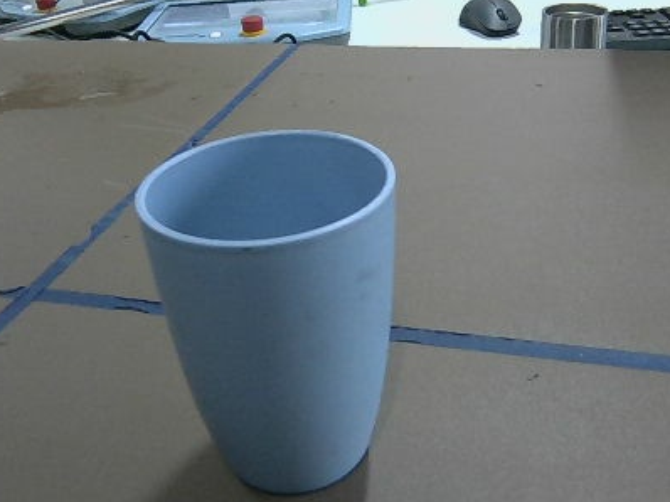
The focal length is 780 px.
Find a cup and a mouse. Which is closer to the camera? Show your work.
Cup: at (270, 197), depth ≈ 27.2 cm
Mouse: at (490, 16), depth ≈ 105.4 cm
Depths: 27.2 < 105.4
Answer: cup
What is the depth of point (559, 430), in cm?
28.4
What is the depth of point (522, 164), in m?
0.476
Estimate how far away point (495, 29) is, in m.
1.038
